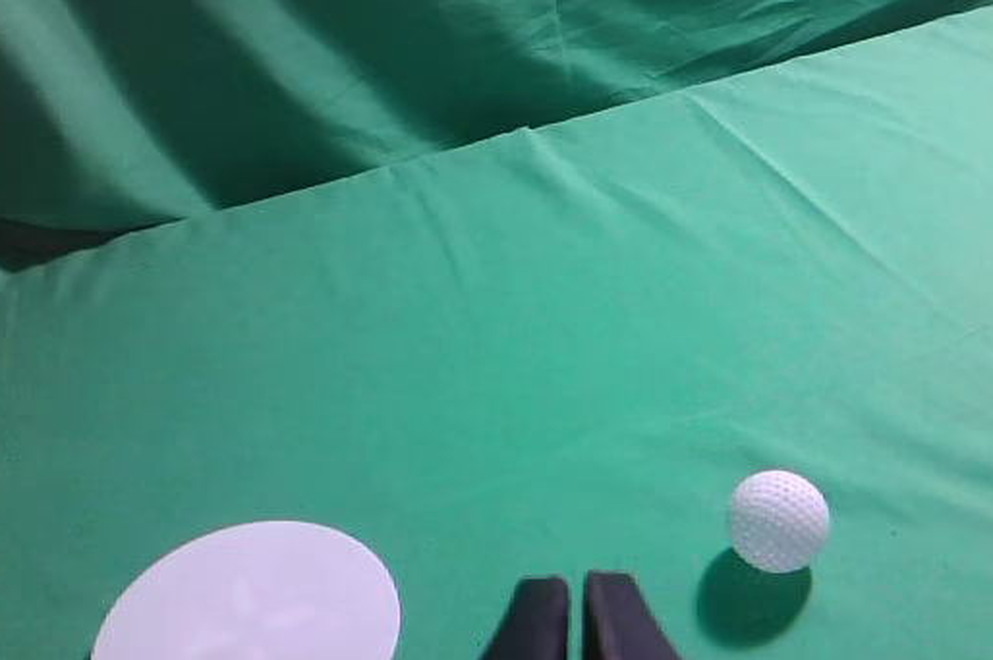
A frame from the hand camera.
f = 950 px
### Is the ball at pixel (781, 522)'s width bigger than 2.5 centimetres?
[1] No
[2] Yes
[2]

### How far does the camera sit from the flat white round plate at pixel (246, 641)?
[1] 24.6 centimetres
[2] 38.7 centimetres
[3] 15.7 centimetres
[2]

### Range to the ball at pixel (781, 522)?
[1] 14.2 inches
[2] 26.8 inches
[1]

